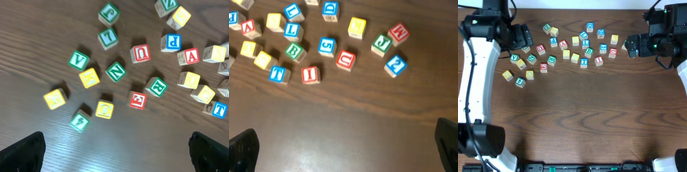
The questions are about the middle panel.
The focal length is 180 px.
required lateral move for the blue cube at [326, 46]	Left.
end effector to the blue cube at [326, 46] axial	26.9 cm.
